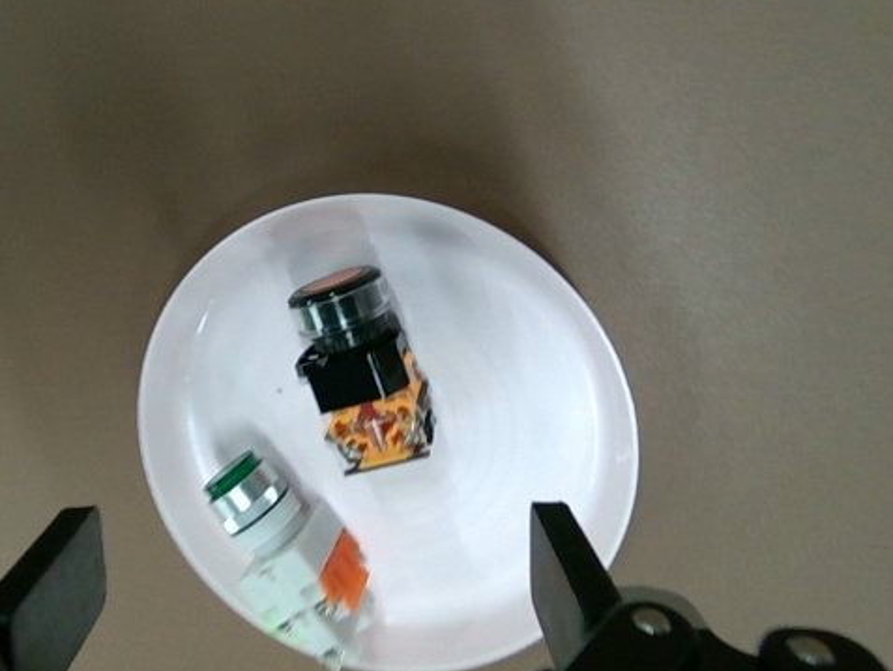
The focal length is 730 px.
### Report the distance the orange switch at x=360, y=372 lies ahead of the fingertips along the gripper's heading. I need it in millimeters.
85 millimeters.

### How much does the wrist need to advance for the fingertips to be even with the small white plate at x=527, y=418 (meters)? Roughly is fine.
0.10 meters.

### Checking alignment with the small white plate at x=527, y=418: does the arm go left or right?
Right.

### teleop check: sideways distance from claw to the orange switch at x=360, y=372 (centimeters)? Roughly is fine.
Right by 1 centimeter.

